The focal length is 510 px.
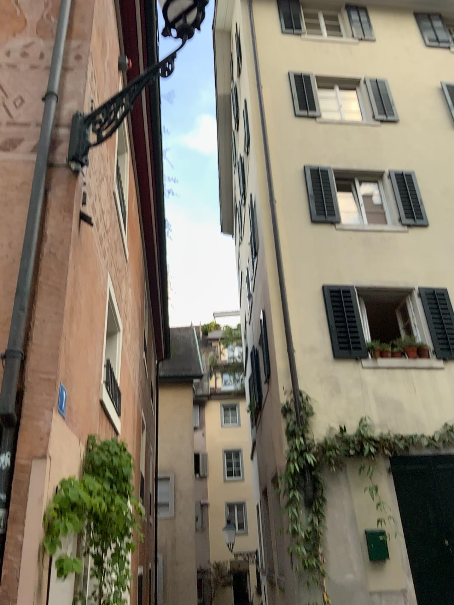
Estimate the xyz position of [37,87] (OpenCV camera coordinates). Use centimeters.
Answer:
(-137, -154, 365)

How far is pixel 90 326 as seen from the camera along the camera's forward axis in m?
3.94

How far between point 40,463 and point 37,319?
0.76 m

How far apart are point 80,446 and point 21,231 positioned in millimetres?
1524

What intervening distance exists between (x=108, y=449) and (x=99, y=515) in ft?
2.01

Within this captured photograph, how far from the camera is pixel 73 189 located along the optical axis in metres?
3.34

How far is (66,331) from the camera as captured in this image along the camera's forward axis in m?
2.99

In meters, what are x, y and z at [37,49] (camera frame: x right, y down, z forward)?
(-1.42, -1.88, 3.80)

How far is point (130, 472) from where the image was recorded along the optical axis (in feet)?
13.1

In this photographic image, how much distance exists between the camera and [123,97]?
3.27m

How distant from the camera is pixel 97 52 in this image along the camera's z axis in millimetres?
3916

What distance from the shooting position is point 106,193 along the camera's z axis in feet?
13.6

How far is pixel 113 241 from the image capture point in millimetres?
4320

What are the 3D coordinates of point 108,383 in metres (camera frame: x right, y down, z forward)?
(-0.95, 0.66, 4.07)

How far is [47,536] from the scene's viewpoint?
274 cm
